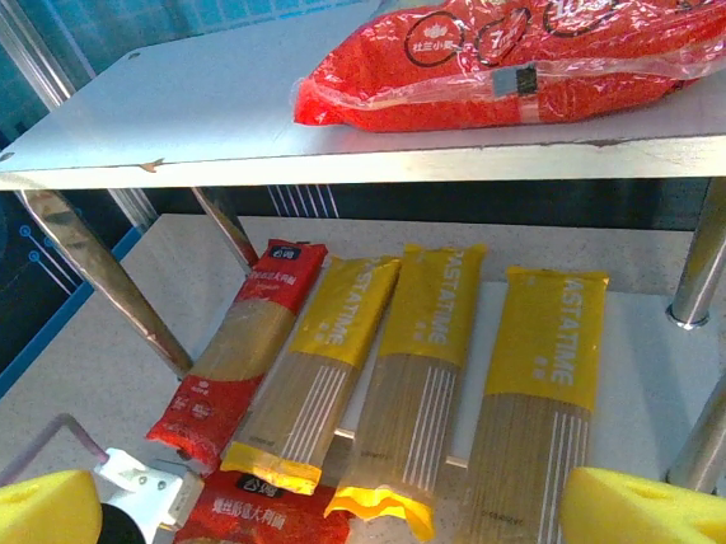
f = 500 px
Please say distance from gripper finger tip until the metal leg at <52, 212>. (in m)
0.383 metres
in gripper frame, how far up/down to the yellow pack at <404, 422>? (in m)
down by 0.189 metres
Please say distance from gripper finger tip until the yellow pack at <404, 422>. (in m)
0.324 metres
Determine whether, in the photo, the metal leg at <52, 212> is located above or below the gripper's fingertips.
above
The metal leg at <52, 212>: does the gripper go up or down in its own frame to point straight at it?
down
